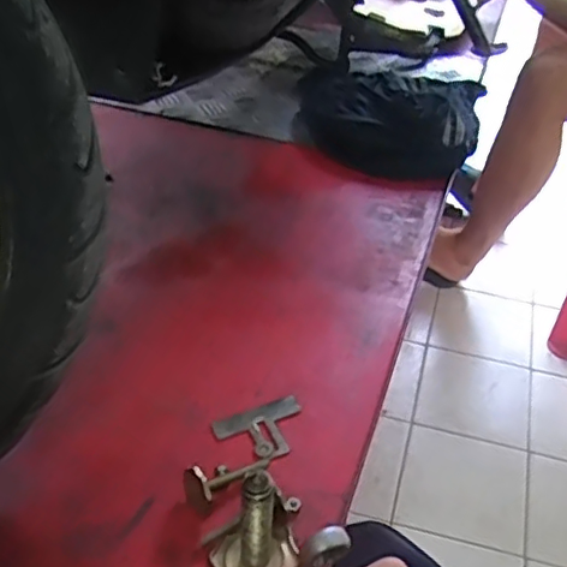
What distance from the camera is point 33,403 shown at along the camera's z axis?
0.443 meters

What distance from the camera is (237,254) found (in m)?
0.733

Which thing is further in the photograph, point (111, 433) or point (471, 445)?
point (471, 445)

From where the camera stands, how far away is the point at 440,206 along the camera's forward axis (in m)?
0.803

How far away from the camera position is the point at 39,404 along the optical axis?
0.447 m

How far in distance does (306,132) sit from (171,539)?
601 millimetres

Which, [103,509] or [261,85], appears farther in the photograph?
[261,85]

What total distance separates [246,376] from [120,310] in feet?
0.459

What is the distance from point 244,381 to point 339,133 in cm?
43.2

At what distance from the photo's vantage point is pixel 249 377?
23.00 inches

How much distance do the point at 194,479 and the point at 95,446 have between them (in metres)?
0.095

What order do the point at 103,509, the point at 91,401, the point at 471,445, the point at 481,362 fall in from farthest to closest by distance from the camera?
the point at 481,362 → the point at 471,445 → the point at 91,401 → the point at 103,509

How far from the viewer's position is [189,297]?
0.669m

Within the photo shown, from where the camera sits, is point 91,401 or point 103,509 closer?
point 103,509

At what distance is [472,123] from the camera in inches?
35.88

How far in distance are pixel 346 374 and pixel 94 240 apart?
252 mm

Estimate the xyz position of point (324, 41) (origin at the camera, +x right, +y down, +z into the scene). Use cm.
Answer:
(7.2, -41.2, 120.1)

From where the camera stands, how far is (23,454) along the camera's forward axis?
52.0 cm

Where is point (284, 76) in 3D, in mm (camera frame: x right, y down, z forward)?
(2, -319, 1088)

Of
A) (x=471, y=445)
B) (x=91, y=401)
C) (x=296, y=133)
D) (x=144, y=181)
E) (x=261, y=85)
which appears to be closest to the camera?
(x=91, y=401)

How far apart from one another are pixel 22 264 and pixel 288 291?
0.319 meters

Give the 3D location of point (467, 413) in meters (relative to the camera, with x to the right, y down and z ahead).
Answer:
(0.335, 0.237, 1.230)

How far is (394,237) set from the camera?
2.492 ft
